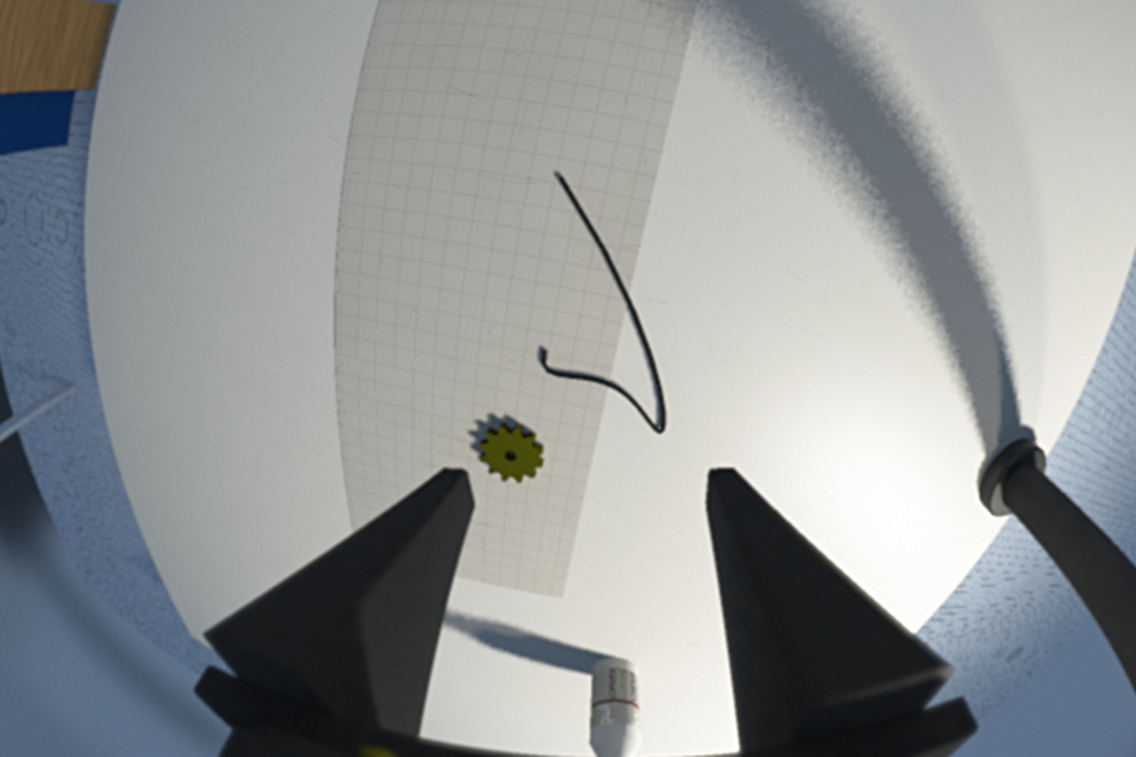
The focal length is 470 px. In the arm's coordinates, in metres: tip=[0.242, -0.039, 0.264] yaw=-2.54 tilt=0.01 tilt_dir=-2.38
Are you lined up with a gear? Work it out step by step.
Gear: at (515, 444)
Where the gripper would land: (609, 284)
Offset right in the picture ≈ -0.073 m
Offset up in the picture ≈ -0.115 m
Picture right, in the arm's axes = (cos(yaw), sin(yaw)) = (cos(-2.54), sin(-2.54)) = (-0.824, -0.566)
Picture up, in the arm's axes = (-sin(yaw), cos(yaw)) = (0.566, -0.824)
Move = offset right × picture right + offset up × picture up = -0.073 × (-0.824, -0.566) + (-0.115) × (0.566, -0.824) = (-0.005, 0.136) m
New position = tip + move = (0.242, -0.039) + (-0.005, 0.136) = (0.237, 0.097) m
Distance to move = √((-0.005)² + 0.136²) = 0.136 m
Lined up (within 0.02 m)? 0.136 ≥ 0.02, so no
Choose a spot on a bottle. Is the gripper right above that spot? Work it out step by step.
Bottle: at (615, 709)
Where the gripper would land: (609, 284)
Offset right in the picture ≈ -0.011 m
Offset up in the picture ≈ -0.410 m
Picture right, in the arm's axes = (cos(yaw), sin(yaw)) = (cos(-2.54), sin(-2.54)) = (-0.824, -0.566)
Picture up, in the arm's axes = (-sin(yaw), cos(yaw)) = (0.566, -0.824)
Move = offset right × picture right + offset up × picture up = -0.011 × (-0.824, -0.566) + (-0.410) × (0.566, -0.824) = (-0.223, 0.344) m
New position = tip + move = (0.242, -0.039) + (-0.223, 0.344) = (0.019, 0.305) m
Distance to move = √((-0.223)² + 0.344²) = 0.410 m
Lined up (within 0.02 m)? 0.410 ≥ 0.02, so no
